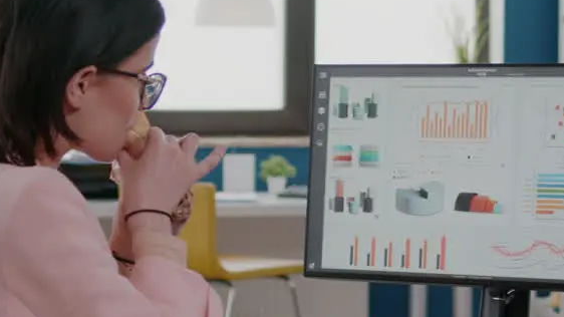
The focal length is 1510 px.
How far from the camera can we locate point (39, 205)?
1426 millimetres

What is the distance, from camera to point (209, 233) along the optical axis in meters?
4.62

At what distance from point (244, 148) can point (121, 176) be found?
3892mm

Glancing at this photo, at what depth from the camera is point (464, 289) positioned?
214 inches

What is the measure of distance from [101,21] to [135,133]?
0.55ft

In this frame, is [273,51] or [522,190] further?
[273,51]

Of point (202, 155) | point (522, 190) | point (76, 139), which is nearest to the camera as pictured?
point (76, 139)

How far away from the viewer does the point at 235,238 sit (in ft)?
17.4

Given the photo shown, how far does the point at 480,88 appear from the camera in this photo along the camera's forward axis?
2.01 metres

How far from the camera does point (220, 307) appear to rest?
157cm

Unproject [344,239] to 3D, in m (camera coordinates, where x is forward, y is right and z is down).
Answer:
(2.08, 0.09, 0.11)

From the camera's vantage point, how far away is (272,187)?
17.1 ft

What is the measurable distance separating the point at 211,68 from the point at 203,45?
0.29 feet

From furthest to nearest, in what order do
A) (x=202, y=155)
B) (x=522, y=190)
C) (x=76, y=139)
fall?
(x=202, y=155), (x=522, y=190), (x=76, y=139)

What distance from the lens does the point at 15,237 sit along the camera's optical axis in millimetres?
1419

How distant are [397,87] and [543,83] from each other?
202 millimetres

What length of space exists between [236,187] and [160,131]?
3640 millimetres

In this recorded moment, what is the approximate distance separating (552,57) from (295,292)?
1.38 meters

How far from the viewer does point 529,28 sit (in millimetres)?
5577

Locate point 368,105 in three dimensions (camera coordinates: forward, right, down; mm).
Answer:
(2067, 119, -72)

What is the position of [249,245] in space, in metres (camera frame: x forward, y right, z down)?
(5.30, -0.11, 0.30)

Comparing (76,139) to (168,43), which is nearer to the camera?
(76,139)

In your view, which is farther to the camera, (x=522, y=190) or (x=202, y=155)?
(x=202, y=155)
